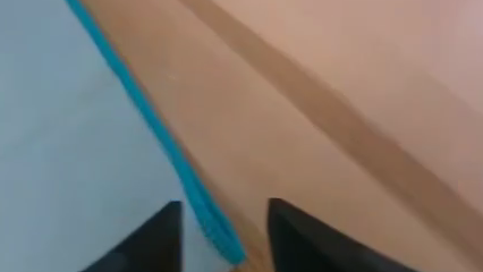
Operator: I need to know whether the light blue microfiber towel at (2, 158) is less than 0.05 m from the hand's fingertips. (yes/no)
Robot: No.
